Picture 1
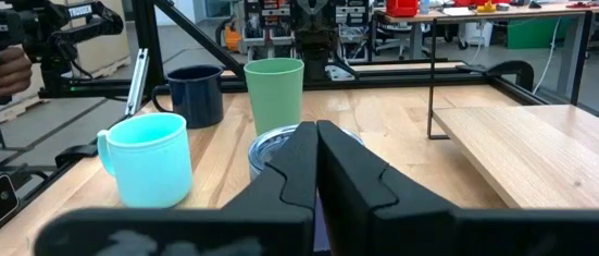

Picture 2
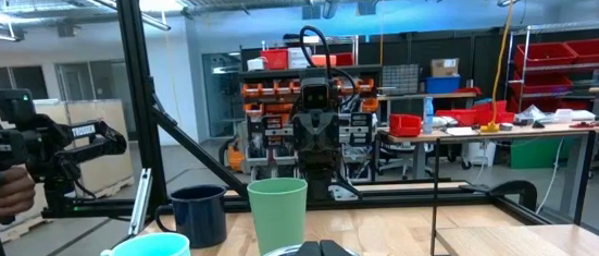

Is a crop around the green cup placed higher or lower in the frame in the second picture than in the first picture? lower
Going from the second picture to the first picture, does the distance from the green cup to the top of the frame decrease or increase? decrease
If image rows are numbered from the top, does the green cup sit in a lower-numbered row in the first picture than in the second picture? yes
